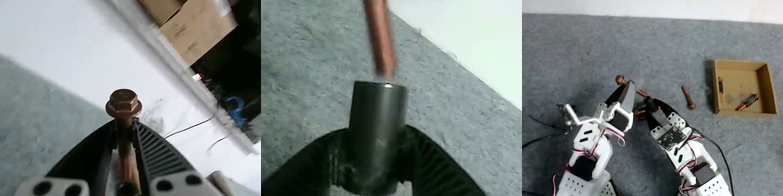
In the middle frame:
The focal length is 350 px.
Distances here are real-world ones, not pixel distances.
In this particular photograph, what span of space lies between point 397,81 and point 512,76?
0.17 m

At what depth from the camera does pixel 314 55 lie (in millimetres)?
361

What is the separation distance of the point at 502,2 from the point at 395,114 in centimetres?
36.7

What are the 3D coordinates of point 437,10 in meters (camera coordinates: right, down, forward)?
(0.065, -0.123, 0.491)

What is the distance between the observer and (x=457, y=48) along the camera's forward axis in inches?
19.37

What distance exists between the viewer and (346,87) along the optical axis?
1.127 feet

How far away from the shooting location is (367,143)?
11.9 cm

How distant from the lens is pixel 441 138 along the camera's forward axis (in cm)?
35.0

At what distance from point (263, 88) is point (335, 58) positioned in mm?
97

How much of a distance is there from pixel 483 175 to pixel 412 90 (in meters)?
0.12

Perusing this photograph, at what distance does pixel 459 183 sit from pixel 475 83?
38.0 centimetres

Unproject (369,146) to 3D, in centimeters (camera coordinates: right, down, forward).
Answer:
(-0.7, 1.6, 11.9)

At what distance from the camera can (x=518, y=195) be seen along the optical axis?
0.34 meters

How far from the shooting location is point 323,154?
0.11m

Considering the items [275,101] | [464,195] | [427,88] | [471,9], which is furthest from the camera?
[471,9]

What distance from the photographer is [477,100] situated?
438mm

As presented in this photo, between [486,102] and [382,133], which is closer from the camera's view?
[382,133]

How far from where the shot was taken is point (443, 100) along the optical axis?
403mm

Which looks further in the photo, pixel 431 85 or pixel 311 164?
pixel 431 85

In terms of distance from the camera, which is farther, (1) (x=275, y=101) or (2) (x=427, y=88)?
(2) (x=427, y=88)

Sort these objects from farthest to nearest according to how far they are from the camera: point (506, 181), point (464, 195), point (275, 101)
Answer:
point (506, 181) → point (275, 101) → point (464, 195)

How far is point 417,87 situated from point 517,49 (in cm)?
14.9

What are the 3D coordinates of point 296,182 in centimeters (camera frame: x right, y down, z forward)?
(-2.5, 2.2, 9.8)
